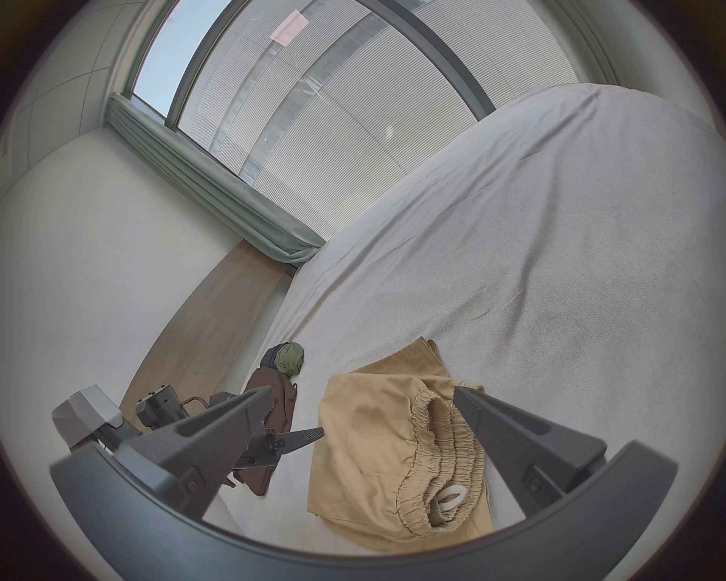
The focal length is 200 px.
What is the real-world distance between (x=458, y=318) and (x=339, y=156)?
3.936 ft

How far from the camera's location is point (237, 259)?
1158 millimetres

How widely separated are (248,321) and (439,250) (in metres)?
1.080

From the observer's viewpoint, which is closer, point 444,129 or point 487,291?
point 487,291

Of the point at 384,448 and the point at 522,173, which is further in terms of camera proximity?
the point at 522,173

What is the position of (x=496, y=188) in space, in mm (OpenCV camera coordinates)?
(287, -219, 340)

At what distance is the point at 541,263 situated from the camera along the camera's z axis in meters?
0.195

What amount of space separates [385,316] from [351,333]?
0.097 meters

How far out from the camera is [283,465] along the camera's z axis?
1.034ft

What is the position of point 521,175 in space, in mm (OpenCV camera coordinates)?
(329, -238, 299)

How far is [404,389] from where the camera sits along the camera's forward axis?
8.52 inches

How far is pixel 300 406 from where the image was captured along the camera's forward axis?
0.408m

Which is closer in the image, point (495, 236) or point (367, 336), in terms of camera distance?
point (495, 236)

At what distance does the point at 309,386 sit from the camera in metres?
0.431

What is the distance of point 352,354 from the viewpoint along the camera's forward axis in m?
0.387

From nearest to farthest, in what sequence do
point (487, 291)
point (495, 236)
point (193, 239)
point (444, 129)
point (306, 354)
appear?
1. point (487, 291)
2. point (495, 236)
3. point (306, 354)
4. point (444, 129)
5. point (193, 239)

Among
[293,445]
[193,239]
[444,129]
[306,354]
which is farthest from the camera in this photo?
[193,239]

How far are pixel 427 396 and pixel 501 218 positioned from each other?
0.317 metres

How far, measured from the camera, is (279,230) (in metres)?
1.242

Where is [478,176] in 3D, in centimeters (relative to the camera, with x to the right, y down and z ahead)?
(30.1, -29.6, 41.9)

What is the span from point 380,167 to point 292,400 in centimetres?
123.4

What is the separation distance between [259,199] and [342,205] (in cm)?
55.7

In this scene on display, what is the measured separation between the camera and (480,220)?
12.96 inches
